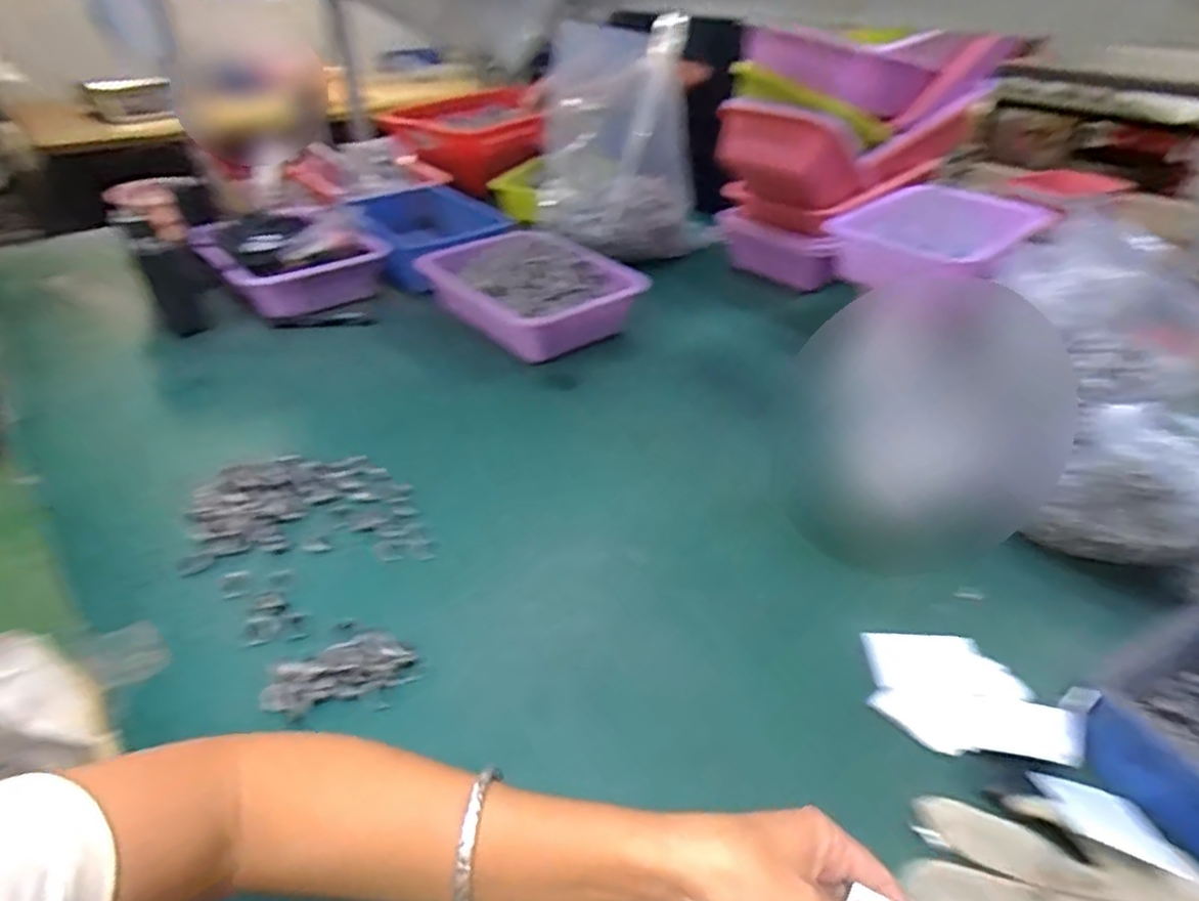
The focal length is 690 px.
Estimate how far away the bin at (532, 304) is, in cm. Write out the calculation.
Endpoints: (428, 253), (614, 335)
Real size ≈ 30.6 cm
Size in pixels = √((614 − 428)² + (335 − 253)²) = 203 px
Depth = focal length × real size / size in pixels = 690 × 30.6 / 203 = 104.0 cm
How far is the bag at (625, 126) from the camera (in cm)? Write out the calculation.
Endpoints: (625, 28), (625, 261)
Real size ≈ 39.6 cm
Size in pixels = 261 − 28 = 233 px
Depth = focal length × real size / size in pixels = 690 × 39.6 / 233 = 117.3 cm
